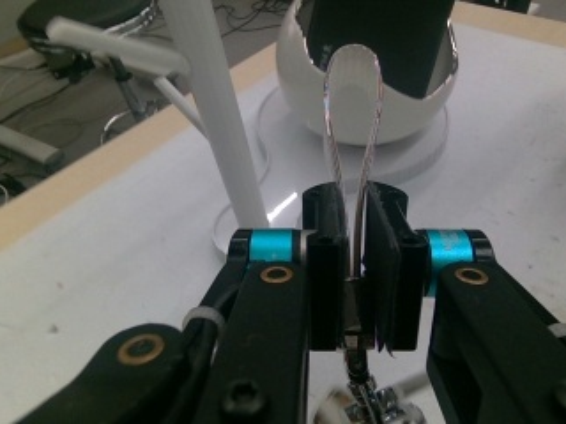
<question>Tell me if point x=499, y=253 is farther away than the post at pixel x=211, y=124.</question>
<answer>yes</answer>
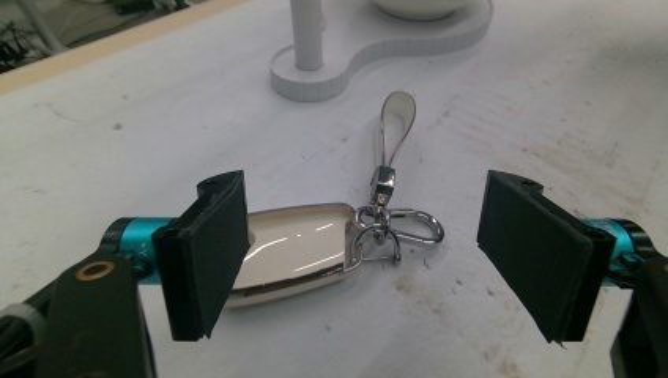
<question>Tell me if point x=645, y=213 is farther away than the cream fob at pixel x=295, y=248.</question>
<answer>yes</answer>
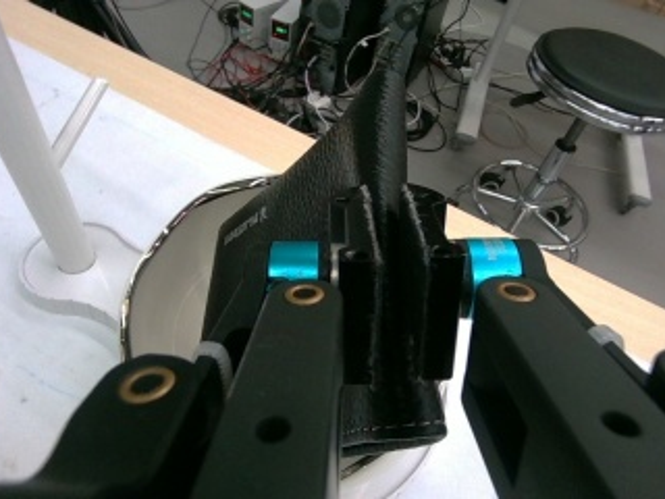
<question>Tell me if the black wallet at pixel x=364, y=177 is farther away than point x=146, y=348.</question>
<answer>no</answer>
